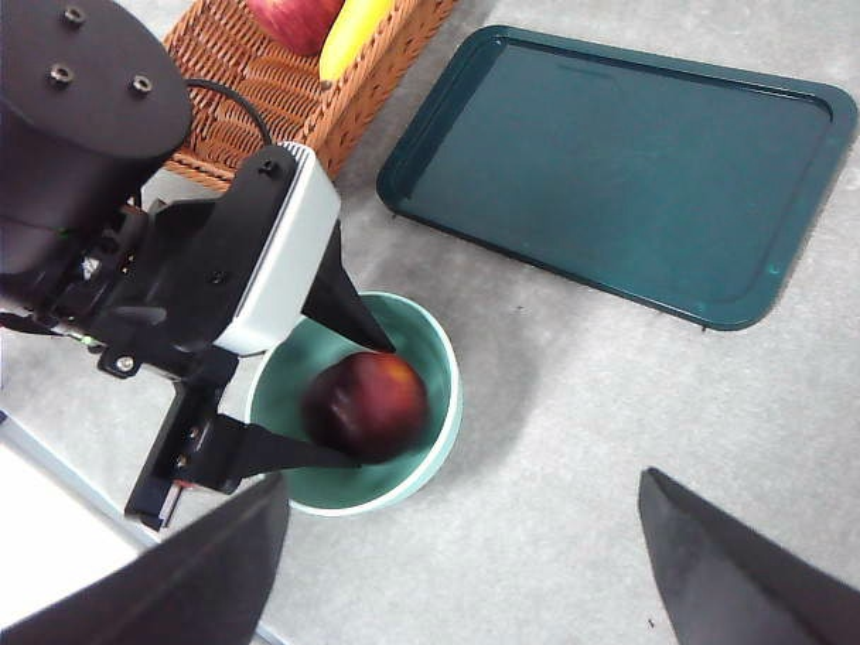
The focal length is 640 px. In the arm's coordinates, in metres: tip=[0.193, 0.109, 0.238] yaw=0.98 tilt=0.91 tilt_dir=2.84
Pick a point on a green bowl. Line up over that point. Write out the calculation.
Green bowl: at (313, 347)
Where the gripper would land: (616, 602)
Gap right in the picture ≈ -0.148 m
Gap up in the picture ≈ 0.131 m
Picture right, in the arm's axes = (cos(yaw), sin(yaw)) = (cos(0.98), sin(0.98)) = (0.557, 0.830)
Picture up, in the arm's axes = (-sin(yaw), cos(yaw)) = (-0.830, 0.557)
Move = gap right · picture right + gap up · picture up = -0.148 · (0.557, 0.830) + 0.131 · (-0.830, 0.557) = (-0.191, -0.050) m
Target = tip + move = (0.193, 0.109) + (-0.191, -0.050) = (0.002, 0.059) m
Distance to move = √((-0.191)² + (-0.050)²) = 0.197 m
Lined up before moving (within 0.02 m)? 0.197 ≥ 0.02, so no
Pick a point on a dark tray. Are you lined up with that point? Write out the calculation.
Dark tray: at (658, 180)
Where the gripper would land: (616, 602)
Gap right in the picture ≈ 0.050 m
Gap up in the picture ≈ 0.232 m
Picture right, in the arm's axes = (cos(yaw), sin(yaw)) = (cos(0.98), sin(0.98)) = (0.557, 0.830)
Picture up, in the arm's axes = (-sin(yaw), cos(yaw)) = (-0.830, 0.557)
Move = gap right · picture right + gap up · picture up = 0.050 · (0.557, 0.830) + 0.232 · (-0.830, 0.557) = (-0.165, 0.171) m
Target = tip + move = (0.193, 0.109) + (-0.165, 0.171) = (0.028, 0.280) m
Distance to move = √((-0.165)² + 0.171²) = 0.238 m
Lined up (within 0.02 m)? 0.238 ≥ 0.02, so no
